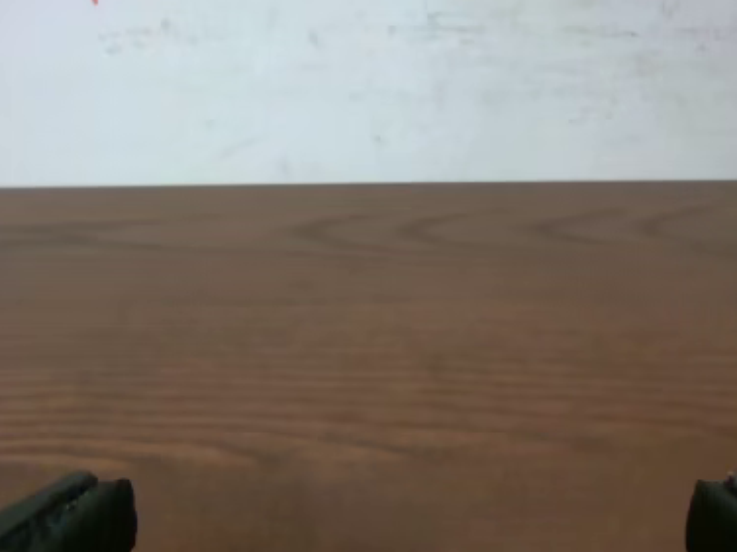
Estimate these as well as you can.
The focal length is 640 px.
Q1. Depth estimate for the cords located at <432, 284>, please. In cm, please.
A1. No cords in this image.

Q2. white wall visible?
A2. Yes.

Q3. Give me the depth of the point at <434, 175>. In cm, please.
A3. 62 centimetres.

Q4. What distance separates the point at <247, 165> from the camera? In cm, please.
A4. 61 centimetres.

